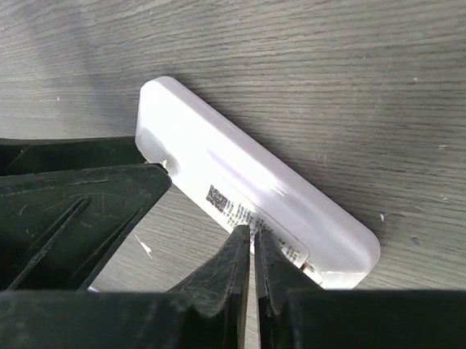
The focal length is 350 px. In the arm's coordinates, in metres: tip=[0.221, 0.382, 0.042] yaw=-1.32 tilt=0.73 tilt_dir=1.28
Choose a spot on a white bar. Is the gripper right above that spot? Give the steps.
White bar: pixel (253, 174)
Where the gripper would land: (256, 232)
Gap right in the image ≈ -0.005 m
Gap up in the image ≈ 0.024 m
Image right, in the arm's axes = (cos(yaw), sin(yaw)) = (cos(-1.32), sin(-1.32)) = (0.248, -0.969)
Image up, in the arm's axes = (-sin(yaw), cos(yaw)) = (0.969, 0.248)
Move = gap right × image right + gap up × image up = -0.005 × (0.248, -0.969) + 0.024 × (0.969, 0.248) = (0.022, 0.011) m
Goal = tip + move = (0.221, 0.382) + (0.022, 0.011) = (0.243, 0.393) m
Length of the move = √(0.022² + 0.011²) = 0.025 m
Lined up (within 0.02 m)? 0.025 ≥ 0.02, so no
